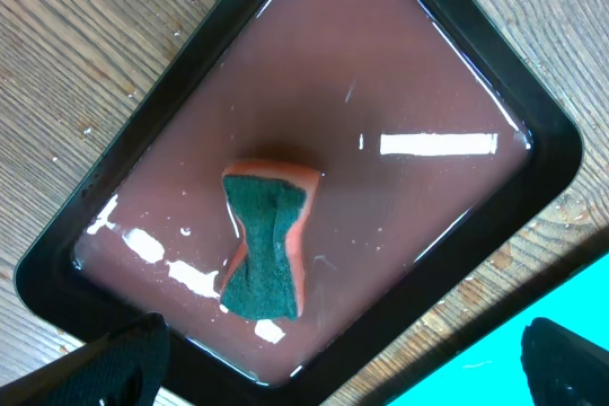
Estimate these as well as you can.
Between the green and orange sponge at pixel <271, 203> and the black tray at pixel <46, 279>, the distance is 14cm.
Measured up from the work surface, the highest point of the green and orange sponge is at 3cm.
